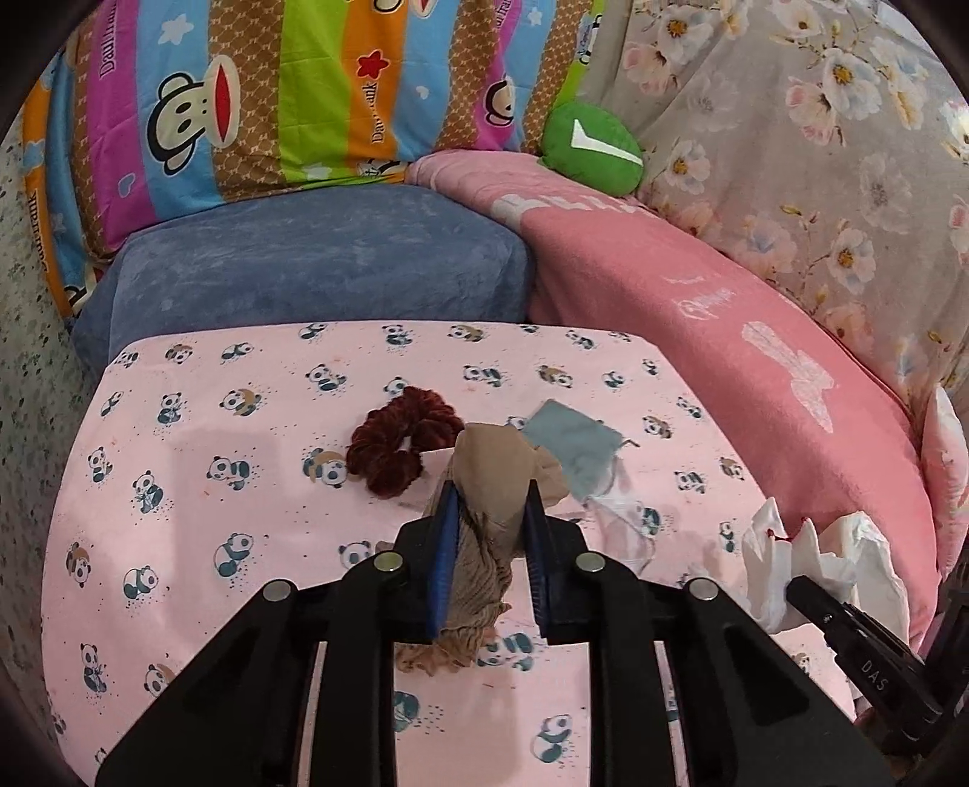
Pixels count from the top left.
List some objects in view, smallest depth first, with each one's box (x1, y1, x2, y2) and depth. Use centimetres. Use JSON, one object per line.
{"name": "brown scrunchie", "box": [346, 386, 464, 498], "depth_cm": 22.9}
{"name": "white plastic bag", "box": [587, 457, 655, 576], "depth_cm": 25.4}
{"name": "gray-green cloth pouch", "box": [522, 400, 623, 502], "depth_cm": 28.6}
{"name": "blue cushion", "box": [72, 184, 533, 377], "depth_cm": 49.5}
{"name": "pink blanket", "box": [408, 151, 939, 644], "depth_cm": 65.8}
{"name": "green round pillow", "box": [540, 102, 643, 197], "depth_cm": 90.9}

